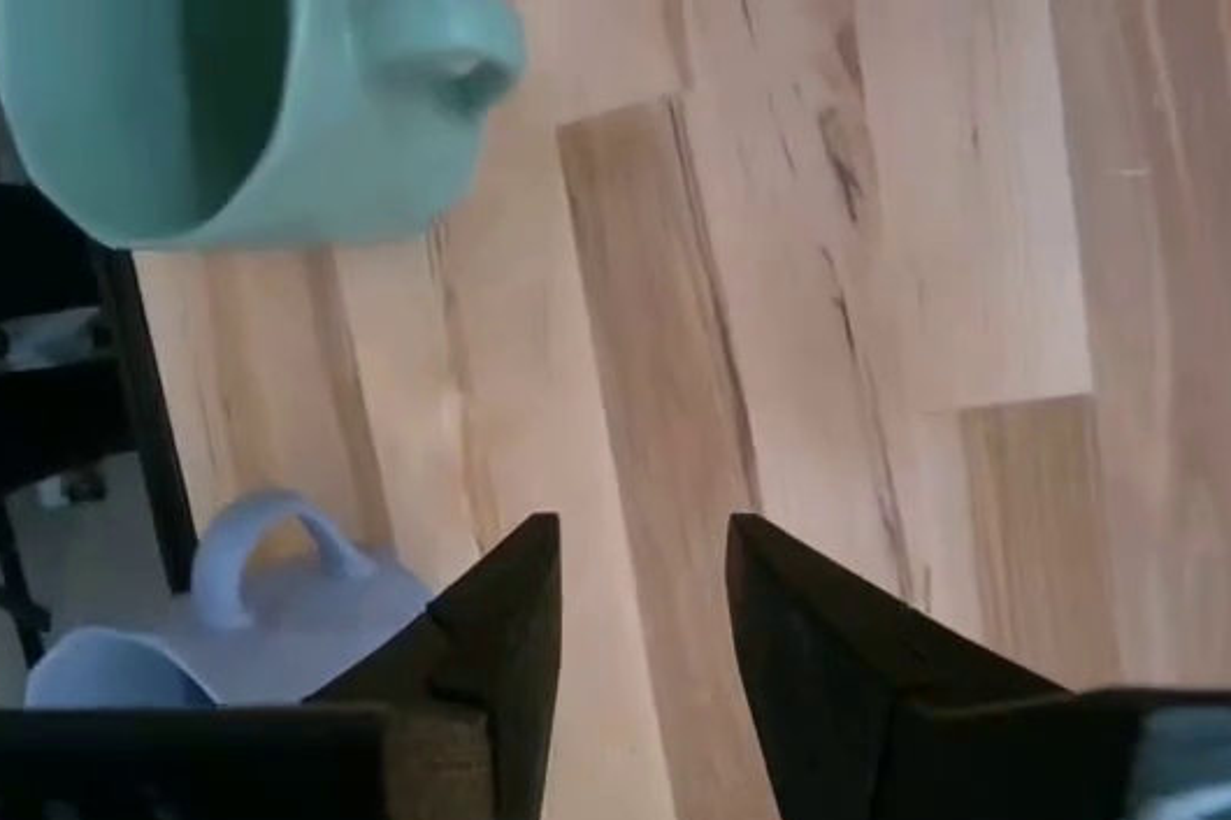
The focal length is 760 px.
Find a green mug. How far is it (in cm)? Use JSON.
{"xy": [233, 124], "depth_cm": 22.7}
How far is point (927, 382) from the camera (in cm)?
20.5
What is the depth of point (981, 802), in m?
0.050
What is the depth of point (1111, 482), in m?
0.194
